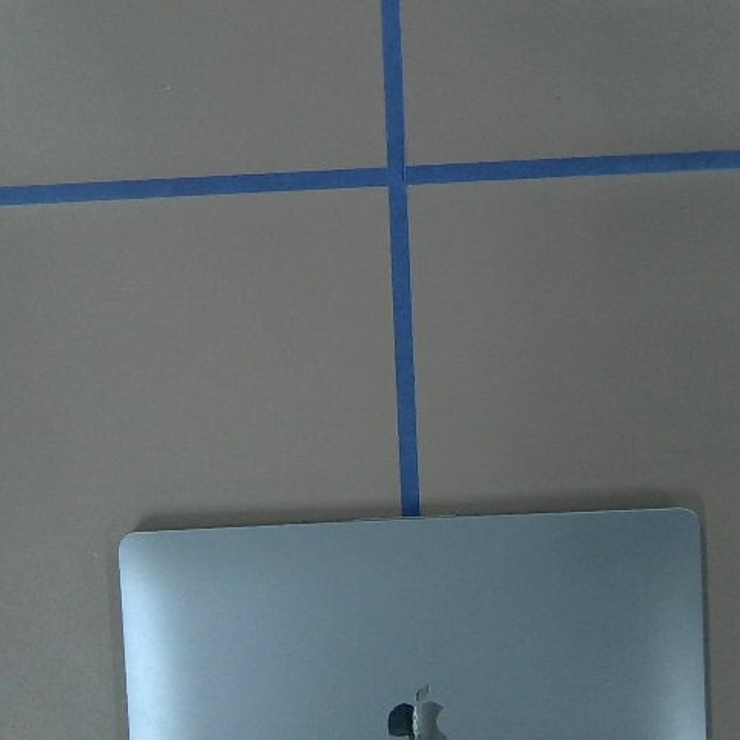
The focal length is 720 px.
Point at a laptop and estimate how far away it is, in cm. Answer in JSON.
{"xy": [520, 625], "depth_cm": 37.9}
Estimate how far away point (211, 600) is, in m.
0.384
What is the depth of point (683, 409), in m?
0.382
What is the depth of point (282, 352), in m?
0.388
